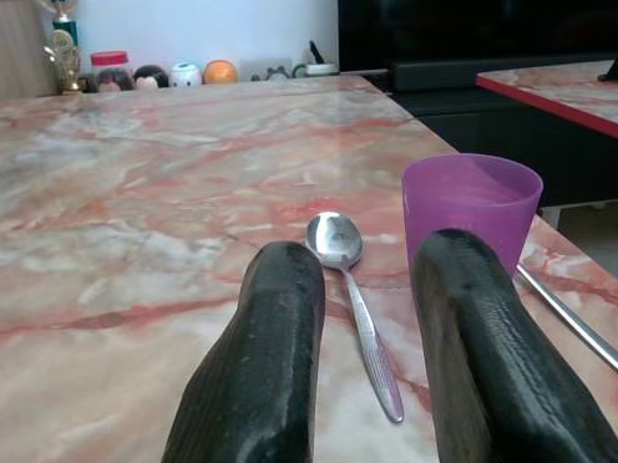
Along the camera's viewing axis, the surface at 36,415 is 24.9 cm out.
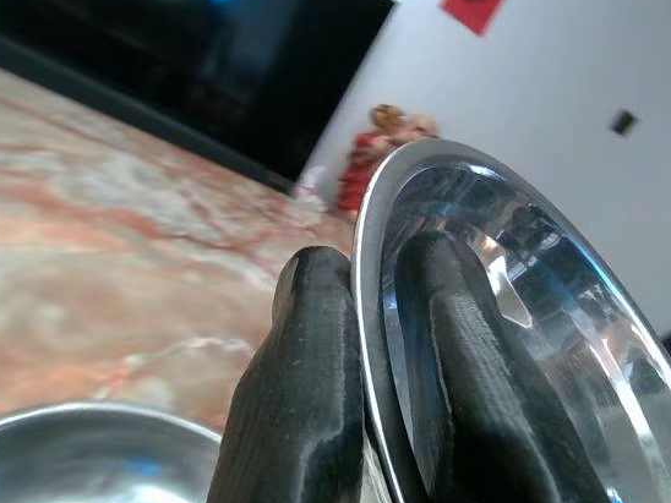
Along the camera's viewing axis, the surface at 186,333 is 38.1 cm out.
